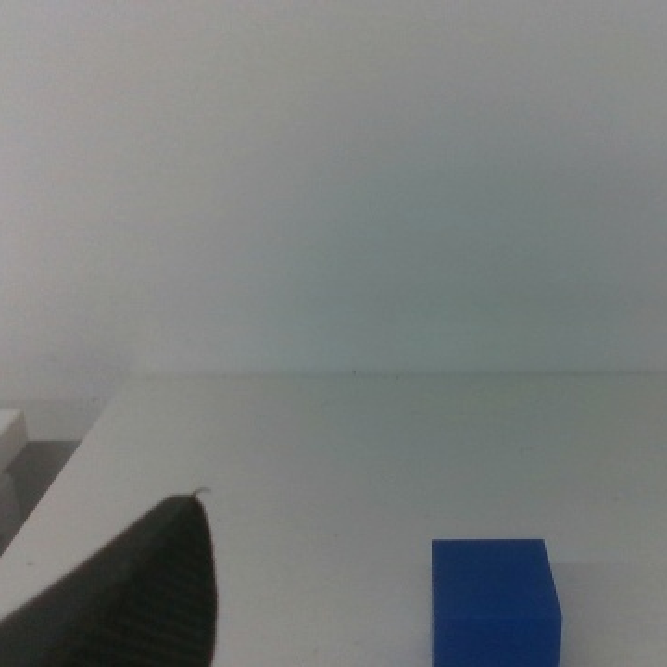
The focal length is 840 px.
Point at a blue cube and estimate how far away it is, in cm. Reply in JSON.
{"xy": [497, 608], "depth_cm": 33.0}
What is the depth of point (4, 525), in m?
0.55
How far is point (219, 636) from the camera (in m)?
0.39
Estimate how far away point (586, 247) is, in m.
0.61
